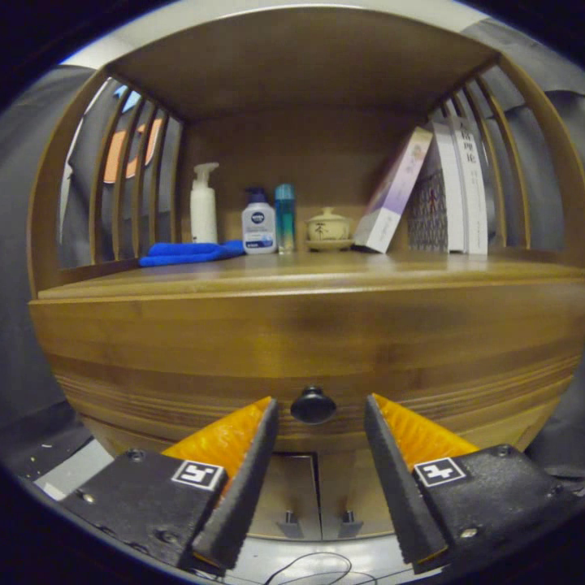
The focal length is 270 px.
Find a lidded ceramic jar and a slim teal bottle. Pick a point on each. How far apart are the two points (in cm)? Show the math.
Lidded ceramic jar: at (328, 228), depth ≈ 42.1 cm
Slim teal bottle: at (284, 215), depth ≈ 45.6 cm
Offset across the image ≈ 8.8 cm
Depth offset = 45.6 − 42.1 = 3.5 cm
Total distance = √(offset across the image² + depth offset²) = √(8.8² + 3.5²) = 9.5 cm
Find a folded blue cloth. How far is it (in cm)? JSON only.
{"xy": [188, 253], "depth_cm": 35.8}
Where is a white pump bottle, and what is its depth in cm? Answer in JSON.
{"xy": [203, 204], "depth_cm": 39.9}
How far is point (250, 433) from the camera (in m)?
0.106
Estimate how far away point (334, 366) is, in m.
0.163
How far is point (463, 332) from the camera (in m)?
0.162
